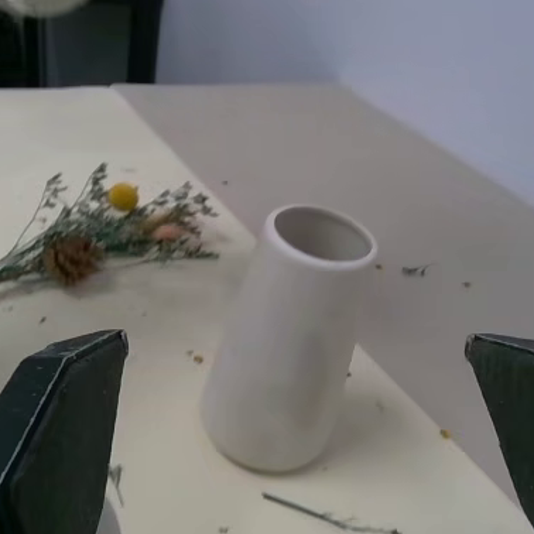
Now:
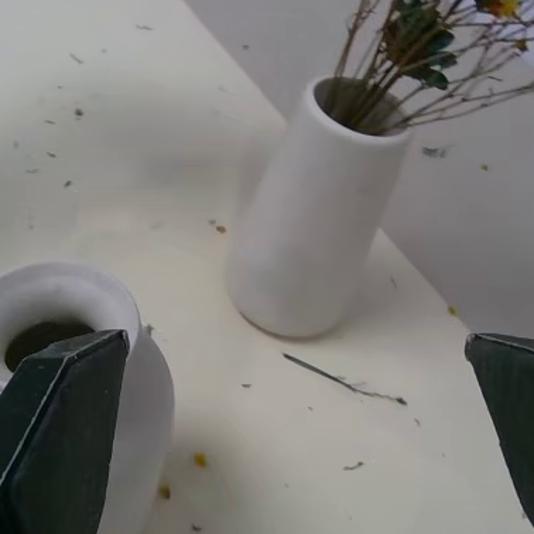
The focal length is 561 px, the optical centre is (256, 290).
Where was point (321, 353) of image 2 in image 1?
[305, 488]
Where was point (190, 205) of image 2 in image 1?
[167, 335]
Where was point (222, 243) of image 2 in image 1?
[199, 374]
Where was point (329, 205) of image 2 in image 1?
[298, 330]
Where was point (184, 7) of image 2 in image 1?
[167, 151]
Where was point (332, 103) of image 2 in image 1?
[296, 231]
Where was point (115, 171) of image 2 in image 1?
[92, 305]
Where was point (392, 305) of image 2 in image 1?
[379, 431]
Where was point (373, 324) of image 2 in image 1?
[361, 452]
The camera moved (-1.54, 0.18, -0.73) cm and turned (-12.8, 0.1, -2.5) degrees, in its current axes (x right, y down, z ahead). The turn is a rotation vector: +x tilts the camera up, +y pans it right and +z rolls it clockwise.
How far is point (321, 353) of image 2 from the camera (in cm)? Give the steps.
Match in image 1: (305, 488)
Lens distortion: small
Without the rotation = (305, 488) rotated by (12.8, -0.1, 2.5) degrees = (296, 357)
Disparity in x = 296 − 321 = -25 px
Pixels from centre = 296 − 256 = 40 px
Depth = (focal length × move right − pixels from centre × move ahead) / disparity = (561 × (-1.54) − 40 × (-0.73)) / (-25) = (-863.94 − (-29.2)) / (-25) = -834.74 / (-25) = 33.4 cm
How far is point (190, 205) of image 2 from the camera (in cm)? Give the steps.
Match in image 1: (167, 335)
Lens distortion: small
Without the rotation = (167, 335) rotated by (12.8, -0.1, 2.5) degrees = (166, 205)
Disparity in x = 166 − 190 = -24 px
Pixels from centre = 166 − 256 = -90 px
Depth = (focal length × move right − pixels from centre × move ahead) / disparity = (561 × (-1.54) − (-90) × (-0.73)) / (-24) = (-863.94 − 65.7) / (-24) = -929.64 / (-24) = 38.7 cm
